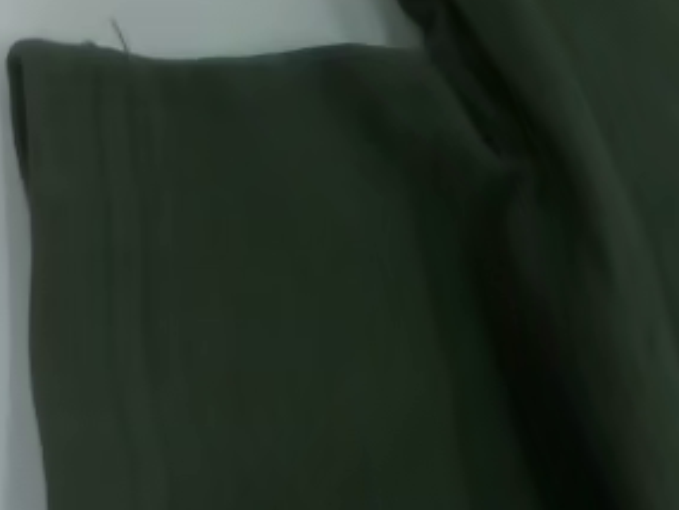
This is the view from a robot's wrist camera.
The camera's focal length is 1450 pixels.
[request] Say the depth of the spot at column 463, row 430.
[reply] Somewhere near 24.0 cm.
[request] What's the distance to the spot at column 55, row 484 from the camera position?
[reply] About 19.9 cm.
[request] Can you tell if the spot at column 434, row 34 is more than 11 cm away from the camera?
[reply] yep
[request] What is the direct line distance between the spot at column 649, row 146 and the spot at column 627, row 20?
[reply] It's about 3.1 cm.
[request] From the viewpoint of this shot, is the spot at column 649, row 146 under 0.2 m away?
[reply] nope
